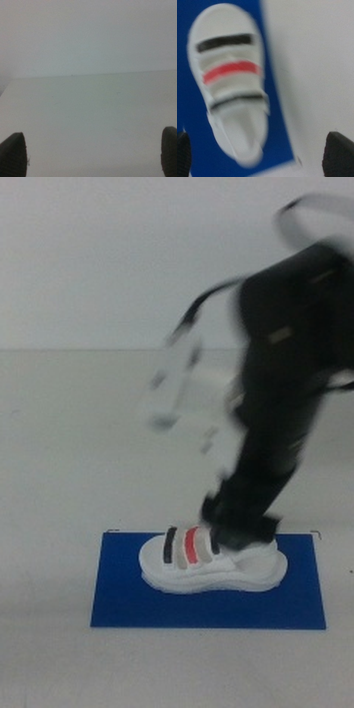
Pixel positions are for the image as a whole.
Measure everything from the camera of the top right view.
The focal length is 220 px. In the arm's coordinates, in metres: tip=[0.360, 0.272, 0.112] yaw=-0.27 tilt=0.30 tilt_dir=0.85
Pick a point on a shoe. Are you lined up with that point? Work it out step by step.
Shoe: pixel (229, 93)
Spot straight below the gripper: (245, 122)
Error right in the picture ≈ -0.013 m
Error up in the picture ≈ 0.023 m
Picture right, in the arm's axes = (cos(yaw), sin(yaw)) = (cos(-0.27), sin(-0.27)) = (0.964, -0.267)
Picture up, in the arm's axes = (-sin(yaw), cos(yaw)) = (0.267, 0.964)
Move = error right × picture right + error up × picture up = -0.013 × (0.964, -0.267) + 0.023 × (0.267, 0.964) = (-0.006, 0.026) m
Target = tip + move = (0.360, 0.272) + (-0.006, 0.026) = (0.354, 0.298) m
Length of the move = √((-0.006)² + 0.026²) = 0.027 m
Lined up (within 0.02 m)? 0.027 ≥ 0.02, so no
